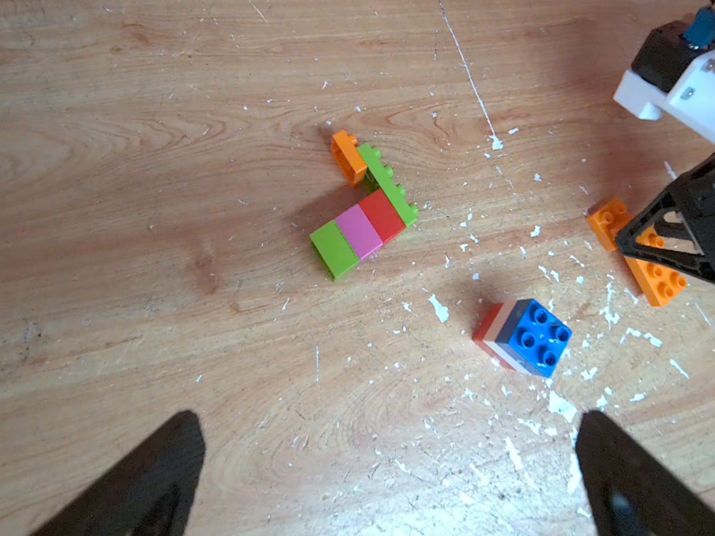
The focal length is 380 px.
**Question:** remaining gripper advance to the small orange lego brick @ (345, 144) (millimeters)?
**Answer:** Looks like 199 mm.

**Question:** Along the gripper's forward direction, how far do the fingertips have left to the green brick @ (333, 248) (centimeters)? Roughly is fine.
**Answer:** Approximately 15 cm.

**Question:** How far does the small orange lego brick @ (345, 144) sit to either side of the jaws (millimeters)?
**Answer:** About 29 mm to the left, I think.

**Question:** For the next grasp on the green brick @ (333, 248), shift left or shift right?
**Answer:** That's left.

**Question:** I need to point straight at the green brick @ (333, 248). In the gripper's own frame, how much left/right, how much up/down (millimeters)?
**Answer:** It's 35 mm to the left and 44 mm down in the gripper's frame.

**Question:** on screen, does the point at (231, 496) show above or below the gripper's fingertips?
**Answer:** The point at (231, 496) appears below the gripper's fingertips in the image.

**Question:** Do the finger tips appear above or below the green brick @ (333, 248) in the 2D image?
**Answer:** In the 2D image, the finger tips are below the green brick @ (333, 248).

